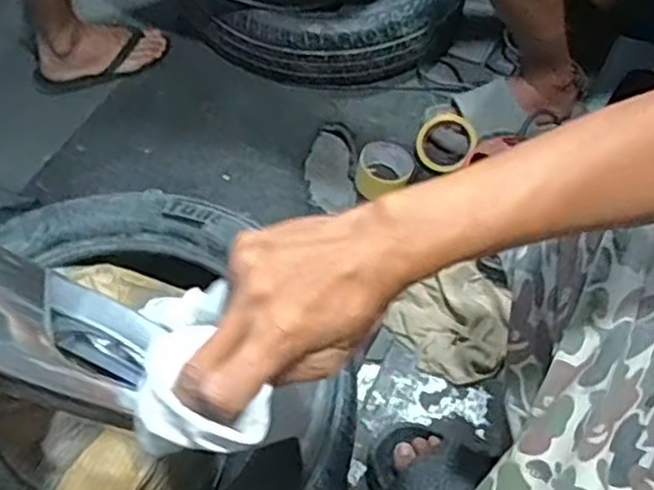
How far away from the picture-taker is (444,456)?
0.840 metres

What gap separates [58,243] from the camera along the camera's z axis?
880 mm

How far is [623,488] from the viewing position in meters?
0.502

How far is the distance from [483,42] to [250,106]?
0.471m

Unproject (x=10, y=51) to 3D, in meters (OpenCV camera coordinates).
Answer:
(-0.586, -0.359, 1.379)

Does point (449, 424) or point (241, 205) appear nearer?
point (449, 424)

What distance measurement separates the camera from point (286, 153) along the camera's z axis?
1.198 m

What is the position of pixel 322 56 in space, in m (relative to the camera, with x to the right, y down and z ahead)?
(-0.007, -0.320, 1.242)

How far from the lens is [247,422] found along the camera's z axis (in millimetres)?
382

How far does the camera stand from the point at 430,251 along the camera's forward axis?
0.413m

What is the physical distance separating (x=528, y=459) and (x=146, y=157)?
34.27 inches

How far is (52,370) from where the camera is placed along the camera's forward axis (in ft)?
1.186

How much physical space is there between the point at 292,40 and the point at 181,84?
0.225 m

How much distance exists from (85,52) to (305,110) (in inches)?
15.78

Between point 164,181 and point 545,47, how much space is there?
0.611 m

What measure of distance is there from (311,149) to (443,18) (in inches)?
13.51

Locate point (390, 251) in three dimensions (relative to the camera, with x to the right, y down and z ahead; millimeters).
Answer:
(36, 4, 413)

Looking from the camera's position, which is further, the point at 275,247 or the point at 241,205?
the point at 241,205

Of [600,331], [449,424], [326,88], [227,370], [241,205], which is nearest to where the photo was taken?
[227,370]

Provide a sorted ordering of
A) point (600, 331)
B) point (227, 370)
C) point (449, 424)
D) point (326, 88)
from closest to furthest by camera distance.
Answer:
point (227, 370), point (600, 331), point (449, 424), point (326, 88)

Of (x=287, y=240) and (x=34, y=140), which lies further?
(x=34, y=140)

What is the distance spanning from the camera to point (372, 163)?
1.146 meters

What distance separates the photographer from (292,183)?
1.159m
